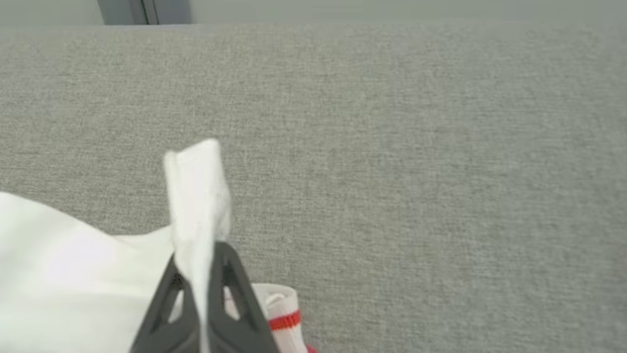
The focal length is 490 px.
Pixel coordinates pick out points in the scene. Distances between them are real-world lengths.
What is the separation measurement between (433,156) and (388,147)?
0.061ft

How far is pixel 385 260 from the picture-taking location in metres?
0.193

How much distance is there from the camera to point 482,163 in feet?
0.743

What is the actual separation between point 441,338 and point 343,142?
0.090m

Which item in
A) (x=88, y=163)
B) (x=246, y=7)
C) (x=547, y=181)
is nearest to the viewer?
(x=88, y=163)

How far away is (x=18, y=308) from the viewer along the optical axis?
0.099m

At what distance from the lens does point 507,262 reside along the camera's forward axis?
19.9 cm

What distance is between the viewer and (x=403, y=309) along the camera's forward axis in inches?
7.18

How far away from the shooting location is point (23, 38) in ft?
0.851

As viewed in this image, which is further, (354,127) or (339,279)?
(354,127)

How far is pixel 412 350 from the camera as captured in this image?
174 mm

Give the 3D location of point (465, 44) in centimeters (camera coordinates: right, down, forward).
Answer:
(7.4, -6.6, 28.0)

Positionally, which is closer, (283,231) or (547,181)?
(283,231)

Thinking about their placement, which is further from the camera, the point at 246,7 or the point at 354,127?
the point at 246,7

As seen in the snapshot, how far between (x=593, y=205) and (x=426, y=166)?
0.206ft

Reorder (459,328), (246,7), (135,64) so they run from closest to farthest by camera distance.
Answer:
(459,328) → (135,64) → (246,7)

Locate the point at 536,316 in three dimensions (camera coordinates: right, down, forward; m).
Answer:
(0.075, 0.049, 0.188)

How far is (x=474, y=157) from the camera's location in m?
0.228

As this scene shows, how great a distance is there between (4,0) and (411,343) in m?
0.627

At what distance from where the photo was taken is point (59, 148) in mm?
205

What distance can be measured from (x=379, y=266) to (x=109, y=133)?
131mm

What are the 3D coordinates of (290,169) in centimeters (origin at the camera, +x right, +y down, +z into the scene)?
(-1.0, -0.3, 21.3)

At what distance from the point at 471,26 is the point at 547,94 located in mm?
56
